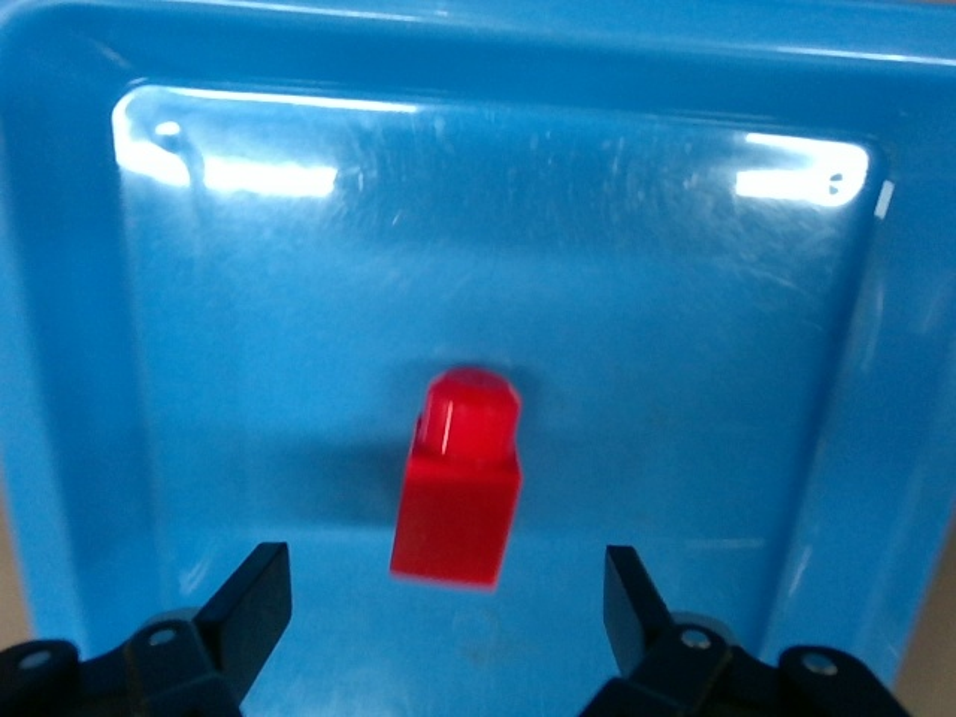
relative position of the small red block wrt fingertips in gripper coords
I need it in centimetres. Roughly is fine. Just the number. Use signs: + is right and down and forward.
[0, -3, -1]
